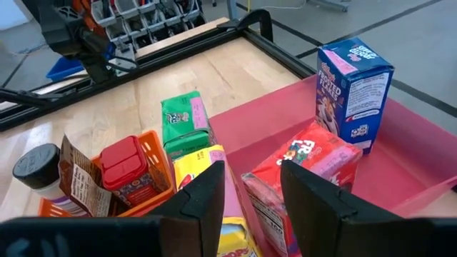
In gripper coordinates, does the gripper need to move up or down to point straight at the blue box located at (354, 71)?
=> up
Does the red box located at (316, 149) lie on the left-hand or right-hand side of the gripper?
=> right
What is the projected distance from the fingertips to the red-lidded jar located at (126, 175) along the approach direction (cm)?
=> 10.6 centimetres
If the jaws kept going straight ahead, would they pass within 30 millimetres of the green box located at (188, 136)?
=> no
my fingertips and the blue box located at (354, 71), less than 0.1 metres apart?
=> no
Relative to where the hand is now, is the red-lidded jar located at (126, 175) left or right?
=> left
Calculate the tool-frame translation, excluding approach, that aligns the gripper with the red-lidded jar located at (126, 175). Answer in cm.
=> left 11.6 centimetres; down 6.9 centimetres
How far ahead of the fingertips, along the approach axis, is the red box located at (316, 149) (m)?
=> 0.045 metres
